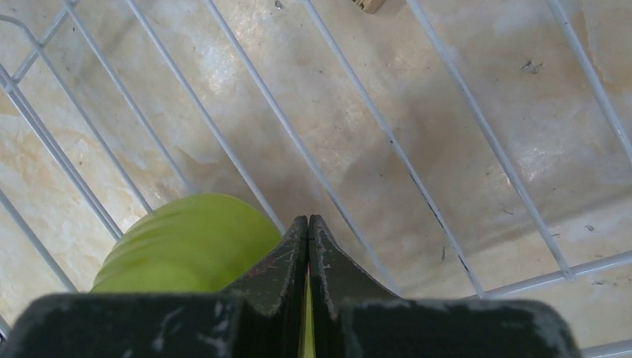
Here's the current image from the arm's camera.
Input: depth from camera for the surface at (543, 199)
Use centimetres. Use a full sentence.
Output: Judging by eye, the surface at (543, 199) is 14.2 cm from the camera.
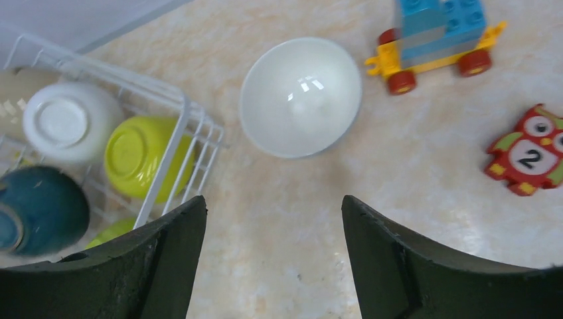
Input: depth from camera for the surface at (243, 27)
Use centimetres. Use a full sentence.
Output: Judging by eye, the surface at (243, 27) is 38.2 cm from the camera.
